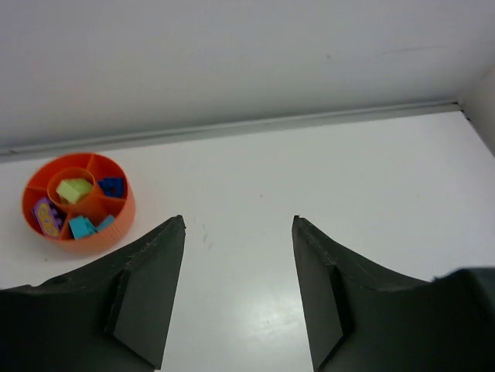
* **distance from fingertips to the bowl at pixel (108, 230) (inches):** 13.7
